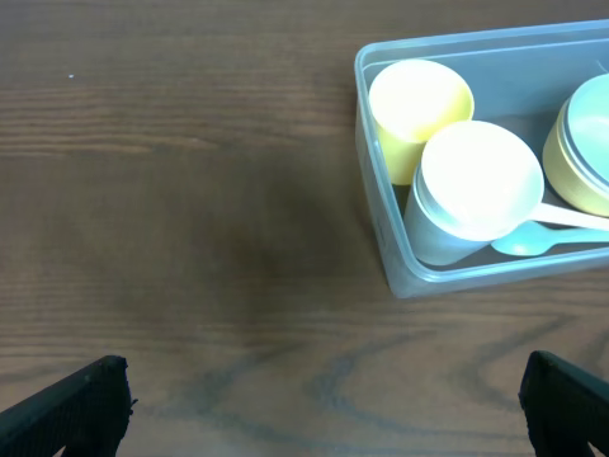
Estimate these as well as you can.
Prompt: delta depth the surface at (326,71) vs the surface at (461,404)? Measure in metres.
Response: About 0.121 m.

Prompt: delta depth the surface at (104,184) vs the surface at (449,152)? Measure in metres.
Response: About 0.109 m.

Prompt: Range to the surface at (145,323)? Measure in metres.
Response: About 0.322 m.

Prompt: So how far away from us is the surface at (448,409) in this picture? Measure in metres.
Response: About 0.298 m.

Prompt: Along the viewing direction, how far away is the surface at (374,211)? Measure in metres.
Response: About 0.329 m.

